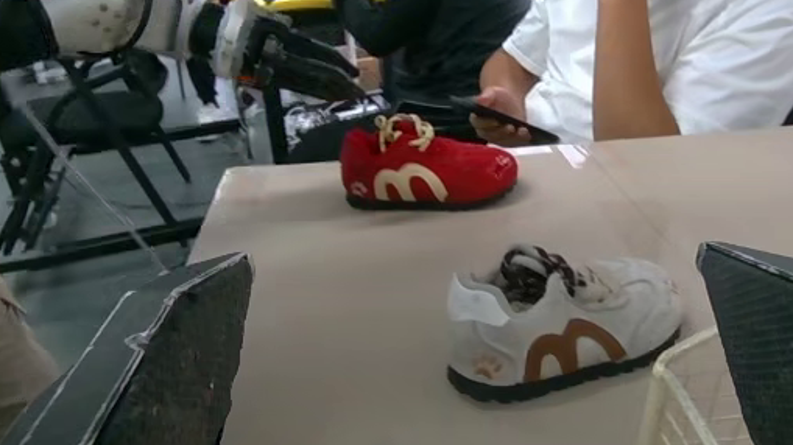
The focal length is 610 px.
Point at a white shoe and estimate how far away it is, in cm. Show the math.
Position in the image: (558, 324)
Opposite edges: (452, 323), (683, 323)
Size in the image = 683 − 452 = 231 px
True size ≈ 12.8 cm
Distance from the camera = focal length × true size ÷ size in the image = 610 × 12.8 ÷ 231 = 33.8 cm
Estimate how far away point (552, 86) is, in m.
0.946
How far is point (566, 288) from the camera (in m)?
0.331
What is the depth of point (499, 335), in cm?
31.4
